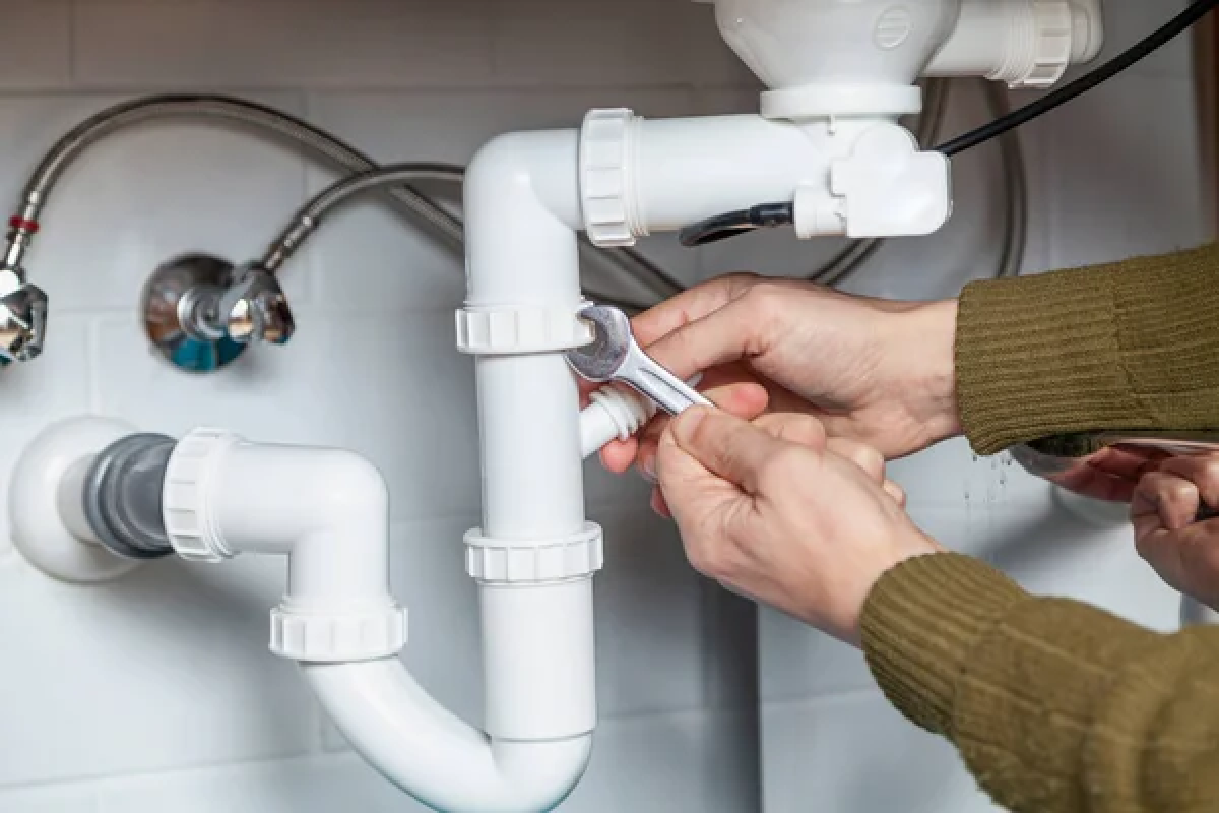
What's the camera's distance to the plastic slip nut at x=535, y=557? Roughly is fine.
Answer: around 1076 mm
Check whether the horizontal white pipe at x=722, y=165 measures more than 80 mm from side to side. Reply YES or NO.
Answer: NO
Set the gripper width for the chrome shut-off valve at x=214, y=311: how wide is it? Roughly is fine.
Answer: around 55 mm
